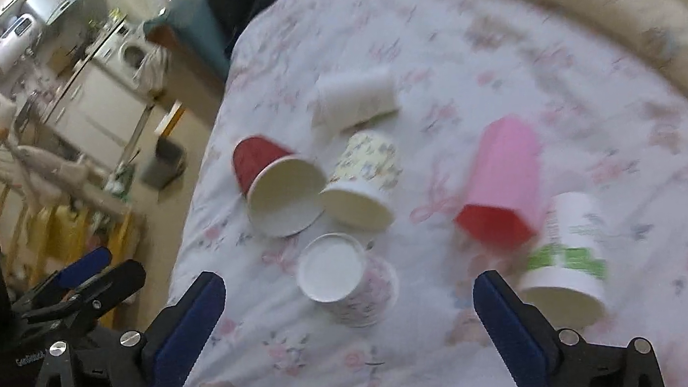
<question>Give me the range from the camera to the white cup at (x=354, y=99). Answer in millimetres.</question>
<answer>322mm</answer>
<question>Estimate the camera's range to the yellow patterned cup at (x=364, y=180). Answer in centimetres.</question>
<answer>25.0cm</answer>
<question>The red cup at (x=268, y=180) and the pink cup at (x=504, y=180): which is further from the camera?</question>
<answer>The red cup</answer>
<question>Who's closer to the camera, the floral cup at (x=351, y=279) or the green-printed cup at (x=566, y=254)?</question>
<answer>The green-printed cup</answer>
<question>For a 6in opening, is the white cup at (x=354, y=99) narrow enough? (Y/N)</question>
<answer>Y</answer>
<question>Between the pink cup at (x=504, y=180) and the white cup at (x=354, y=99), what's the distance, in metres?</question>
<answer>0.186m</answer>
